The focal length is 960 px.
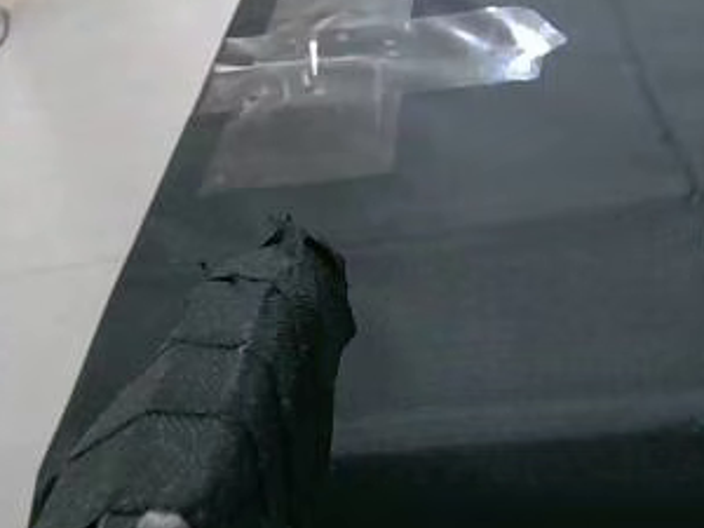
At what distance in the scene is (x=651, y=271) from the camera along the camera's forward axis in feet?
0.693

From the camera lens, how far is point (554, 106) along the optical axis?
0.272 metres

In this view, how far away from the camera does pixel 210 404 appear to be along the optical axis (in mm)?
73

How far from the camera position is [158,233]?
265mm

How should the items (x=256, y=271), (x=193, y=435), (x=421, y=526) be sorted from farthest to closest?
1. (x=421, y=526)
2. (x=256, y=271)
3. (x=193, y=435)

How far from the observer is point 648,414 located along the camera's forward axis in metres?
0.184

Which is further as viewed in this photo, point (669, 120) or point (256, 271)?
point (669, 120)

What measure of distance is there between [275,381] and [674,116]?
0.677 ft

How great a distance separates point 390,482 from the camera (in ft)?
0.621

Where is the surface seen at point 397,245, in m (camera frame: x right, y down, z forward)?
(0.012, -0.004, 0.237)

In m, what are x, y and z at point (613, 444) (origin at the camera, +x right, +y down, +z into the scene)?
(0.050, 0.034, 0.182)

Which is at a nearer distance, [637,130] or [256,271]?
[256,271]

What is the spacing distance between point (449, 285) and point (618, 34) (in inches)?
5.07

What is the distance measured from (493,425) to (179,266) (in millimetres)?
98

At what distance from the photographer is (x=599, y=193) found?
23.7 cm

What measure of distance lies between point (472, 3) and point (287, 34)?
0.068m

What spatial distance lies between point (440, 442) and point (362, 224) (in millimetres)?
73

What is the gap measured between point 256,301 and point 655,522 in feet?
0.397

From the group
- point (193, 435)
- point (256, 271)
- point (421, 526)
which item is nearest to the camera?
point (193, 435)

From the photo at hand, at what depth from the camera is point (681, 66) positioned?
0.906ft

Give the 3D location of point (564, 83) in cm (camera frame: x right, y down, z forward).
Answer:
(6.4, -5.4, 28.2)

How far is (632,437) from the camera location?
18.2cm

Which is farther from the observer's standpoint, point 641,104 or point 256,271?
point 641,104
